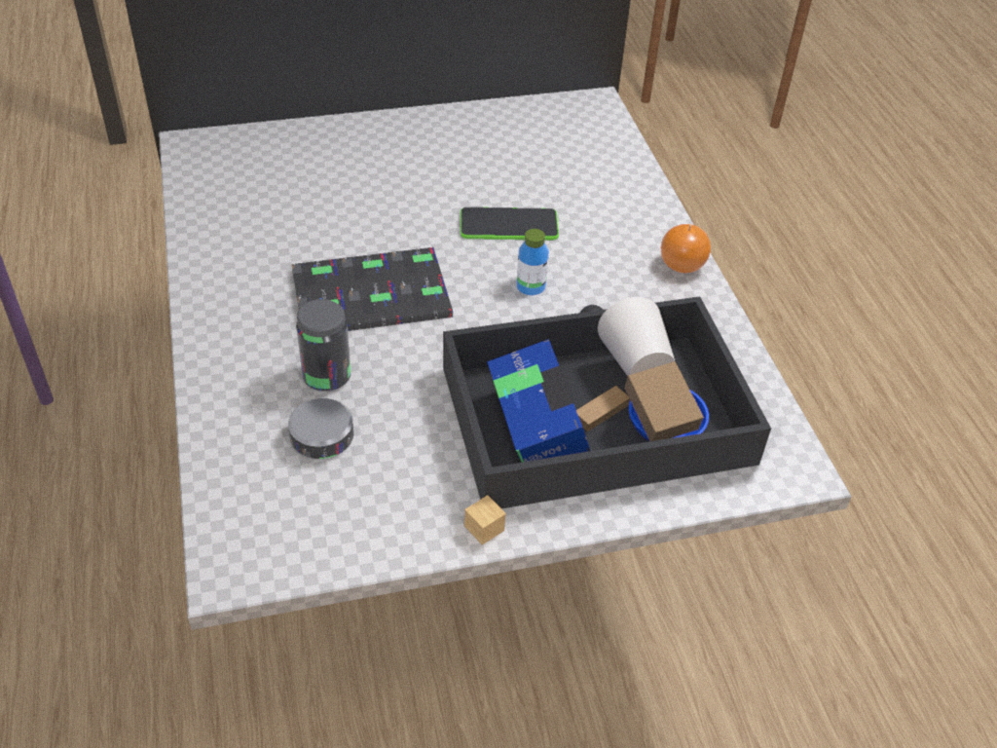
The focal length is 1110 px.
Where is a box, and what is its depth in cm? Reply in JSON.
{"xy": [663, 402], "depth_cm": 144.6}
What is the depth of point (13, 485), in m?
2.19
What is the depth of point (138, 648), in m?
1.95
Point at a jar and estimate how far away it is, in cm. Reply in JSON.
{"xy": [323, 345], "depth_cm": 147.8}
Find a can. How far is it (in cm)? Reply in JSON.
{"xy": [320, 429], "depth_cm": 145.5}
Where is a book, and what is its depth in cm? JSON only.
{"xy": [378, 287], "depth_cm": 168.7}
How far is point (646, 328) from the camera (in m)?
1.51
